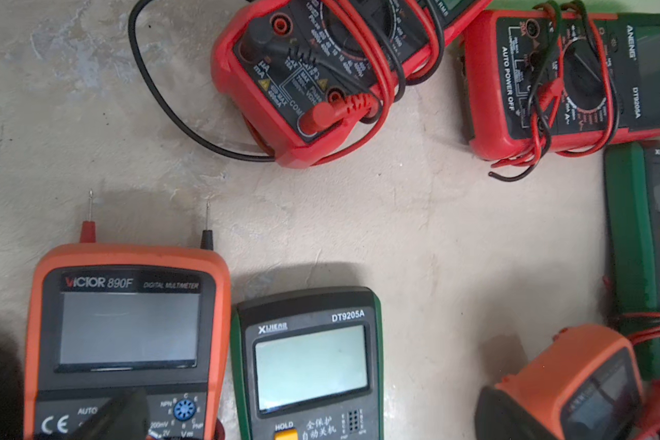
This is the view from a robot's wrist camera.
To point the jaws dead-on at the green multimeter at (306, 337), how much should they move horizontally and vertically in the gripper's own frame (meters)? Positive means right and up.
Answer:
[-0.003, -0.052]
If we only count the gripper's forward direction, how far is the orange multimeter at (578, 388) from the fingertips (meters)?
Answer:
0.070
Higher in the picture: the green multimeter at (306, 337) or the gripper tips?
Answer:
the green multimeter at (306, 337)
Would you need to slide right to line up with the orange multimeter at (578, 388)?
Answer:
yes
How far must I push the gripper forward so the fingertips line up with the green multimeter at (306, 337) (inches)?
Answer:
2.9
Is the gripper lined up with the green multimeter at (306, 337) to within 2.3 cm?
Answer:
no
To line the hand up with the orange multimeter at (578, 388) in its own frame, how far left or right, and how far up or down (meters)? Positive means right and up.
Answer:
[0.152, -0.086]
